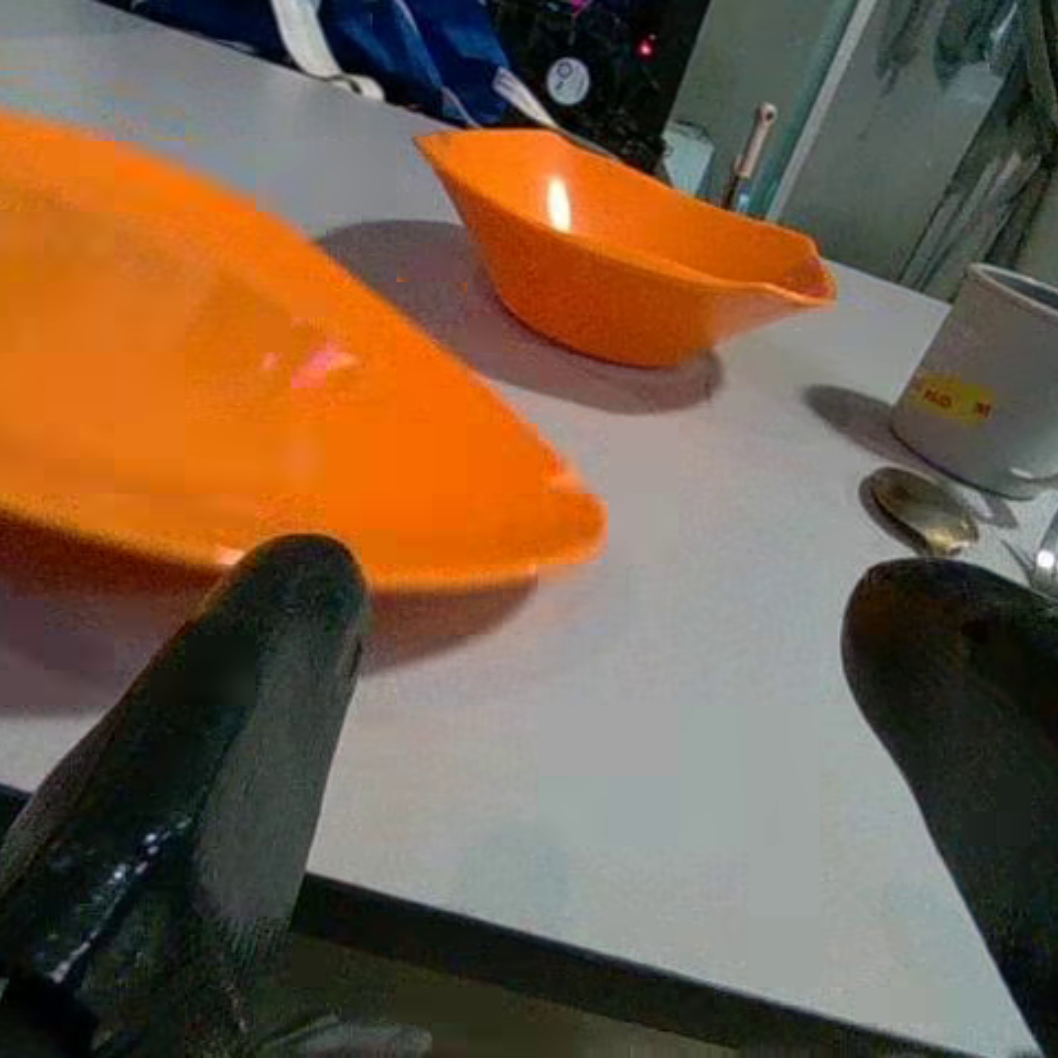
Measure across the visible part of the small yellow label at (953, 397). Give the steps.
Actual size ~ 3.8 cm
Endpoints: (911, 381), (991, 412)
Size in the image = sqrt((991 - 911)**2 + (412 - 381)**2) = 86 px
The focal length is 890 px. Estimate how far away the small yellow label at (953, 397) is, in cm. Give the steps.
Depth = focal length * actual size / size in the image = 890 * 3.8 / 86 = 39.3 cm
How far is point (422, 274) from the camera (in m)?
0.38
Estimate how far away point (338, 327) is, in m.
0.28
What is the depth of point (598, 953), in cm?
14.1
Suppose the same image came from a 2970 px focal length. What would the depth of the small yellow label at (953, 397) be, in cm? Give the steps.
Depth = focal length * actual size / size in the image = 2970 * 3.8 / 86 = 131.2 cm
